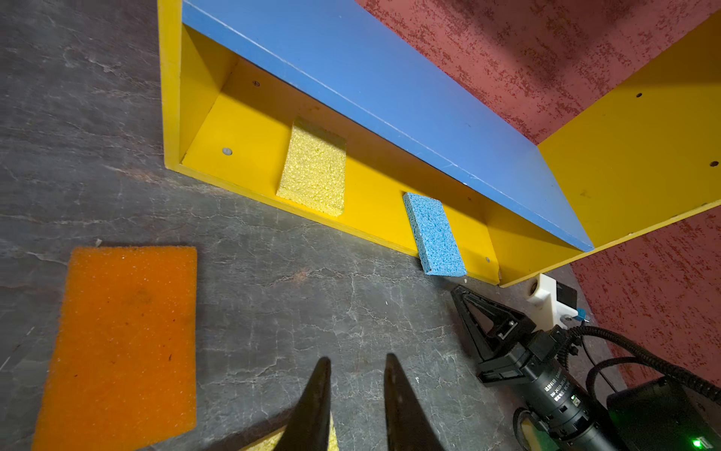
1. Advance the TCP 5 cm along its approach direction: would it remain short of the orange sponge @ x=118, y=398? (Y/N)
N
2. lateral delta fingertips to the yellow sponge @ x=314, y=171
5.2 cm left, approximately.
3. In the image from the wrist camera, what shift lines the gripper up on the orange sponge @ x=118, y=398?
The move is 13.6 cm left and 6.0 cm down.
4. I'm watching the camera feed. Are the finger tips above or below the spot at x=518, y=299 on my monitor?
The finger tips appear below the spot at x=518, y=299 in the image.
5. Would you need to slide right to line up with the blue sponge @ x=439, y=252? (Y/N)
Y
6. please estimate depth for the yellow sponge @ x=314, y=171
The camera is 30.0 cm from the yellow sponge @ x=314, y=171.
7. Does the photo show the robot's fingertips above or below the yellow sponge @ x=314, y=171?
In the photo, the robot's fingertips are below the yellow sponge @ x=314, y=171.
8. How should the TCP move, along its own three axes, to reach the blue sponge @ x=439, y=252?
Measured from the fingertips in the tool frame, the blue sponge @ x=439, y=252 lies 11.5 cm right, 10.7 cm down and 23.9 cm forward.
